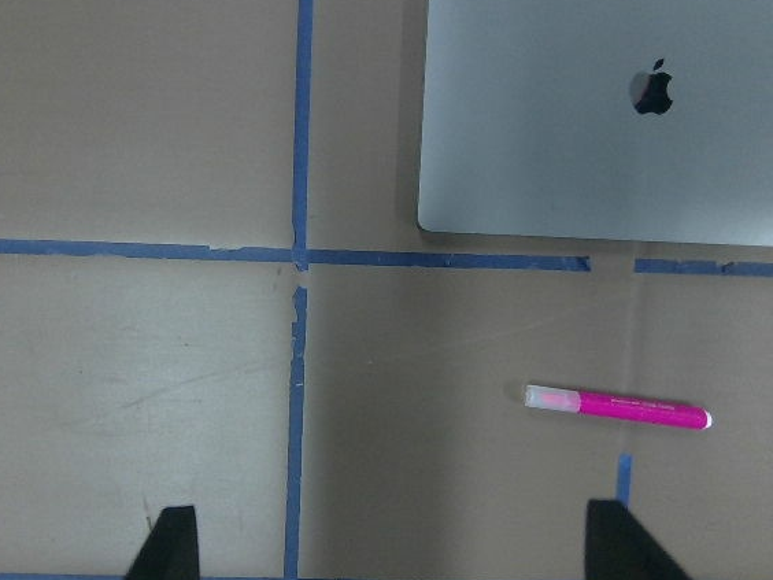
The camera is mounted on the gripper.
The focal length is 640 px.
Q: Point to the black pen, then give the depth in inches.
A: Not found
